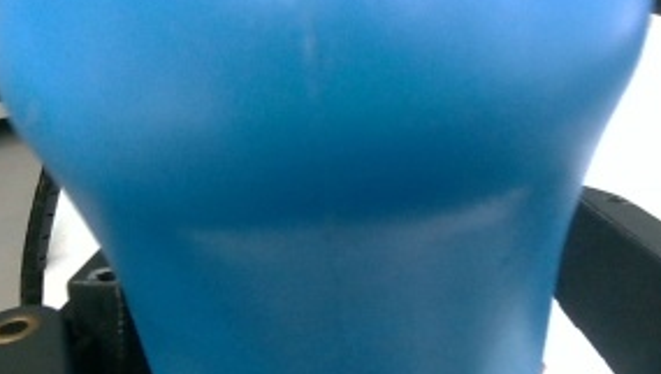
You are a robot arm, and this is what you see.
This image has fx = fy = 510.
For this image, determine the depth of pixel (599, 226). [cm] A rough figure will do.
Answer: 8
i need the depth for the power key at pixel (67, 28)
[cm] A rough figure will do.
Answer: Power key not found.
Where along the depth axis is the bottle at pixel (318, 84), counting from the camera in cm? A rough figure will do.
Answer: 4
